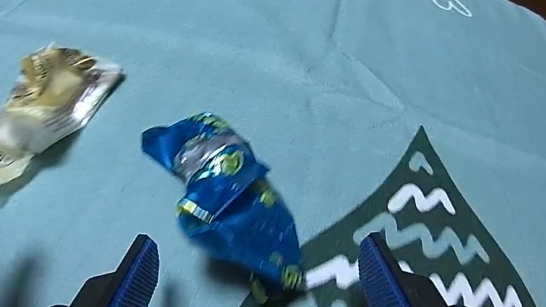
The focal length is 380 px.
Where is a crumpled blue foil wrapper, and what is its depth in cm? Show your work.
Location: (231, 203)
Endpoints: (182, 231), (272, 186)
Apparent span = sqrt((272 - 182)^2 + (231 - 186)^2) = 101 px
Real span ≈ 3.3 cm
Depth = focal length * real span / apparent span = 380 * 3.3 / 101 = 12.4 cm
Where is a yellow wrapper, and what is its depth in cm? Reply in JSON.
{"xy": [45, 109], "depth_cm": 15.3}
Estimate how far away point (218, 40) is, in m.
0.229
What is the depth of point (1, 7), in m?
0.249
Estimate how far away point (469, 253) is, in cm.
15.3
